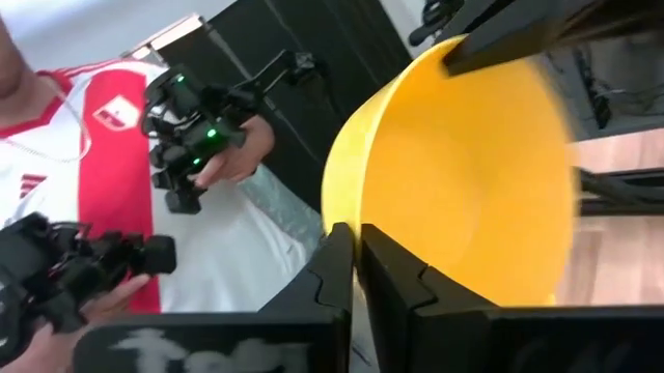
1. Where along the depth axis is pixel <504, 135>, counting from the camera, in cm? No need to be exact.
16 cm
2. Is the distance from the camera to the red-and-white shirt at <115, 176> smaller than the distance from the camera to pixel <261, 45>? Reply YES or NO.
YES
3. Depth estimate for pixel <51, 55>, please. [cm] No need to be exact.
193 cm
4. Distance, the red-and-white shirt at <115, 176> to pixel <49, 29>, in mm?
2087 mm
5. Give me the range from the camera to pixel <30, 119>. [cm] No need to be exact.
51 cm
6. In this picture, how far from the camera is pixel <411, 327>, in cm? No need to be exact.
6 cm
